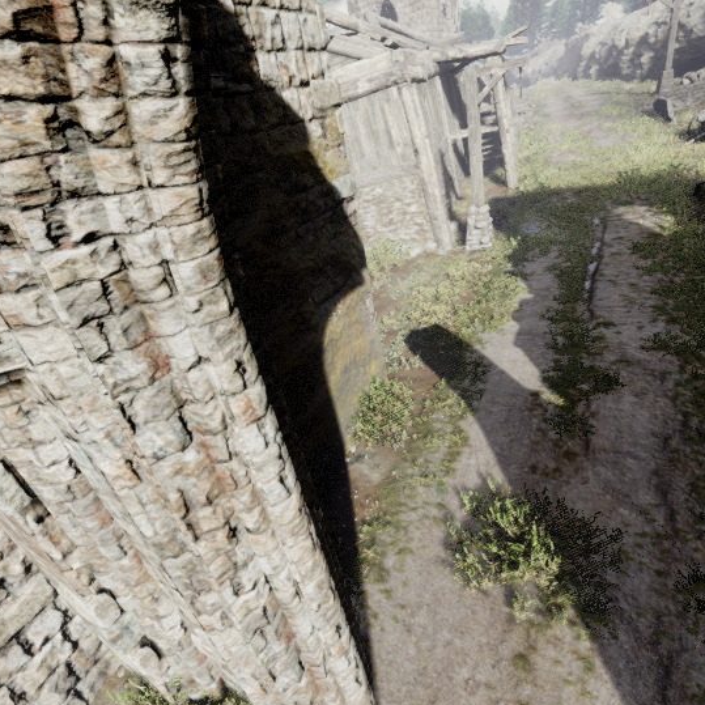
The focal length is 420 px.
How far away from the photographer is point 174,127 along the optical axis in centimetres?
157

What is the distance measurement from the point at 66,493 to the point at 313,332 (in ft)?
12.5

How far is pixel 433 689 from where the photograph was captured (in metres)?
4.41

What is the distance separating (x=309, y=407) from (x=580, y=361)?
5.07 m

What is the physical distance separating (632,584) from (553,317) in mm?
5636

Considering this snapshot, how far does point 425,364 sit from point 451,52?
1278cm

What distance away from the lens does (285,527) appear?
8.71 ft

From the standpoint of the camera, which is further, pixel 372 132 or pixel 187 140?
pixel 372 132

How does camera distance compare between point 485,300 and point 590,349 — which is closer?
point 590,349

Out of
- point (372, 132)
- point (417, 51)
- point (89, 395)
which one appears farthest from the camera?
point (417, 51)

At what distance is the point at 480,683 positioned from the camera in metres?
4.37

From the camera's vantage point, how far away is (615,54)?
34.3 m

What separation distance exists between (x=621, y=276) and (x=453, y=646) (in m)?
8.78

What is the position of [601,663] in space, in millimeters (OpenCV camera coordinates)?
(2521, 3155, 4263)

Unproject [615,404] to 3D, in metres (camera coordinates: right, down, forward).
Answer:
(4.24, 0.84, 6.78)

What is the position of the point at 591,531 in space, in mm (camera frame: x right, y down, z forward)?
(3031, 2266, 5323)

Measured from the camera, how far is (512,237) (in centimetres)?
1304

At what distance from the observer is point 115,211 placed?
5.43 feet

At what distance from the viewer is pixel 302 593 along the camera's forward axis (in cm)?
300

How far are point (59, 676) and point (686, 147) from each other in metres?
22.3

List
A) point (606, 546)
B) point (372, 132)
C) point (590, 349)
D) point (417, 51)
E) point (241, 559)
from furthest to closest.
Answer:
point (417, 51) > point (372, 132) > point (590, 349) > point (606, 546) > point (241, 559)

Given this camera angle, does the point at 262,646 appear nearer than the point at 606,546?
Yes

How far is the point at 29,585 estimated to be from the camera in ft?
14.8
